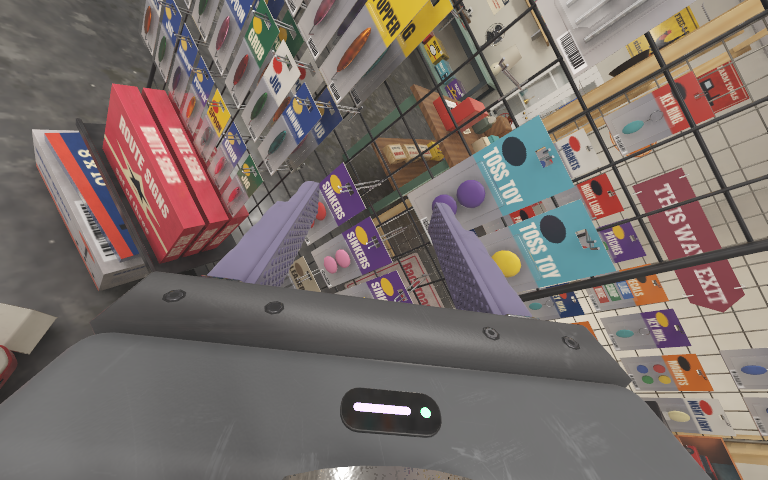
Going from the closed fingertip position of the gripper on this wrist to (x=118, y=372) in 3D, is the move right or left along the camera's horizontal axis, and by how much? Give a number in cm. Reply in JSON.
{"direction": "left", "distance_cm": 4.2}

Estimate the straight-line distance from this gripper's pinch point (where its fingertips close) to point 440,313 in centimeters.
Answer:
13.7

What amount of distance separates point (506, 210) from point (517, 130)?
96 mm

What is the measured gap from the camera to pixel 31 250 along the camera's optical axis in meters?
0.904

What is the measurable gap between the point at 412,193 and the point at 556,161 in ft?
0.632

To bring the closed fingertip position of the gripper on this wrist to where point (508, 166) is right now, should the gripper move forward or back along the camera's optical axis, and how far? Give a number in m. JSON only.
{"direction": "forward", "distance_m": 0.134}

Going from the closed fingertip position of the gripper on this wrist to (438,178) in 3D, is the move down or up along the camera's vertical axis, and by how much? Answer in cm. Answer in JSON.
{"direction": "up", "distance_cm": 6.5}

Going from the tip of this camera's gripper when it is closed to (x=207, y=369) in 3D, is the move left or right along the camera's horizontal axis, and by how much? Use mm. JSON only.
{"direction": "left", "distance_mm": 28}

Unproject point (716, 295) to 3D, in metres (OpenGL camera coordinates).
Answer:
(1.140, -0.190, -0.944)

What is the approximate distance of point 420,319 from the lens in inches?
2.99

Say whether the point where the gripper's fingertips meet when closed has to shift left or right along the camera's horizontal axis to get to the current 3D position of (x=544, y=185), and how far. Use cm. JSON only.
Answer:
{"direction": "right", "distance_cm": 19.5}

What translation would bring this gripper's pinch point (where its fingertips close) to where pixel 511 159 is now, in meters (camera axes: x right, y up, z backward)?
(0.162, 0.074, -0.130)

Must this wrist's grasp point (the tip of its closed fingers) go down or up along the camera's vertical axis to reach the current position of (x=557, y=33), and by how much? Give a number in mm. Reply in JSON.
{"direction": "up", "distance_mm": 191}

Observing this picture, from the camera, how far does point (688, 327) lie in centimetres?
178.1

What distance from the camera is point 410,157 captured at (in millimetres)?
2379

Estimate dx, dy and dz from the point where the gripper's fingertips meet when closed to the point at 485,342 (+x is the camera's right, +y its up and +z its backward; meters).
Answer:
(0.033, -0.052, 0.134)

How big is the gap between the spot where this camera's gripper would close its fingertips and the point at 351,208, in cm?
29.9

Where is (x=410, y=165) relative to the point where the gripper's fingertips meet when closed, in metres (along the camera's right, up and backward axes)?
(0.243, 0.643, -2.260)

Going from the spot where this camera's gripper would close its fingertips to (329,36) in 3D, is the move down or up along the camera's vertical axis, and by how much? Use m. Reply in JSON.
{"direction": "up", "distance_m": 0.267}

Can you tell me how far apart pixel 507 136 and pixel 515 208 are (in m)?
0.089
